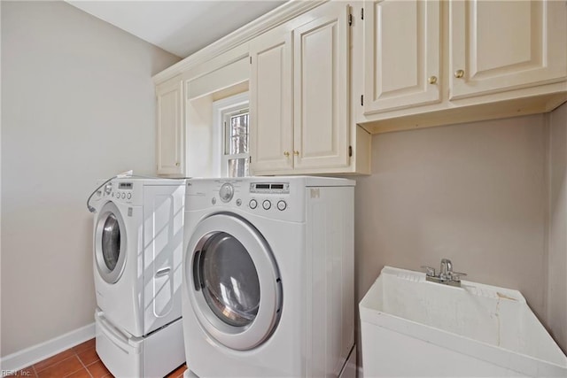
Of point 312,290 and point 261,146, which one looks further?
point 261,146

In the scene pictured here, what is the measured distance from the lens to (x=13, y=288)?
1.67 m

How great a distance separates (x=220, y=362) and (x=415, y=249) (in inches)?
46.4

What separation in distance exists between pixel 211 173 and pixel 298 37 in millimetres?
1529

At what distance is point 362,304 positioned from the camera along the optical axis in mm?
1059

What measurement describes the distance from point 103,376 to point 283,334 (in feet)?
5.00

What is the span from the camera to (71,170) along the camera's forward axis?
1.91 m

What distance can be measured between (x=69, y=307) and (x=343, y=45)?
271 centimetres

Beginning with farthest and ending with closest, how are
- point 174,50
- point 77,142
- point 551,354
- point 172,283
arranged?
point 174,50, point 77,142, point 172,283, point 551,354

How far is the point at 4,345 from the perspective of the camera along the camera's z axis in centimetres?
162

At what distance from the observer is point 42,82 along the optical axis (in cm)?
179

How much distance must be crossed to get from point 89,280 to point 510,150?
3.00 meters

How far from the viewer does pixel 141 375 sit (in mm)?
1436

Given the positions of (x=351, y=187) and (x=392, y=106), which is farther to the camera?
(x=351, y=187)

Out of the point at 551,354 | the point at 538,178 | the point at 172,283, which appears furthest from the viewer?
the point at 172,283

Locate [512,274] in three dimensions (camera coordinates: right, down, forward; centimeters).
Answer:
(109, 41, 115)

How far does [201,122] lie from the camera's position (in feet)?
7.71

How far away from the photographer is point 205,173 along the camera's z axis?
2.42m

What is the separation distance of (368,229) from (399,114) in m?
0.74

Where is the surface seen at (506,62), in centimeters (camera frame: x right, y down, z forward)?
(81, -46, 88)

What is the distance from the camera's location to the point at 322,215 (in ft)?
3.50

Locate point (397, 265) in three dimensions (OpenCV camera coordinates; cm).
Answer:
(68, 45, 144)

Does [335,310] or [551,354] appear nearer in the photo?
[551,354]
